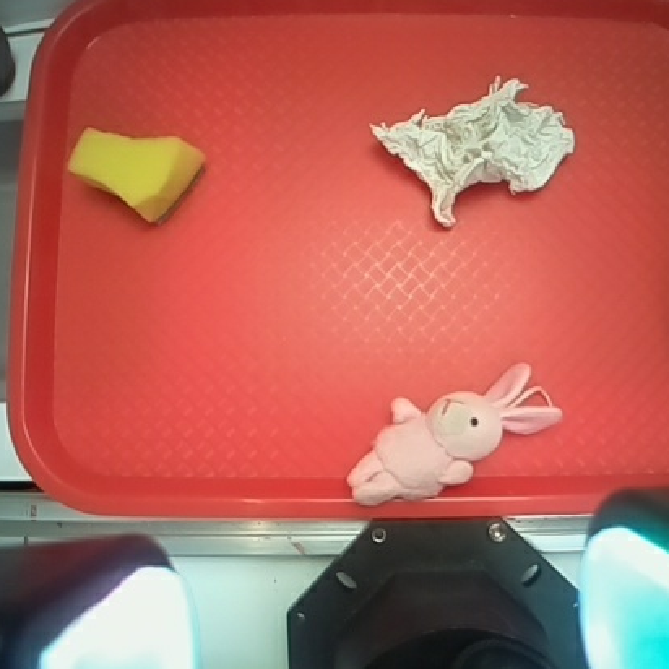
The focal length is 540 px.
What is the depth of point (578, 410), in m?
0.284
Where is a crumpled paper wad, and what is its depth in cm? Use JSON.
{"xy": [478, 145], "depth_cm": 27.4}
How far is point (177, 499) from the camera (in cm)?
27.0
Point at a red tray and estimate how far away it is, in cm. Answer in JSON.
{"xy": [275, 421], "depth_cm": 28.1}
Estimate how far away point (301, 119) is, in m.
0.291
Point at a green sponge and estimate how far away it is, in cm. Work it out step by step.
Position in the image: (137, 169)
Edge pixels: (86, 130), (184, 193)
Size in the image = √((184 - 86)² + (193 - 130)²) = 117 px
True size ≈ 5.9 cm
Distance from the camera = focal length × true size / size in the image = 540 × 5.9 / 117 = 27.2 cm
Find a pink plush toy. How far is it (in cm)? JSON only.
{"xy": [445, 437], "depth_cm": 25.3}
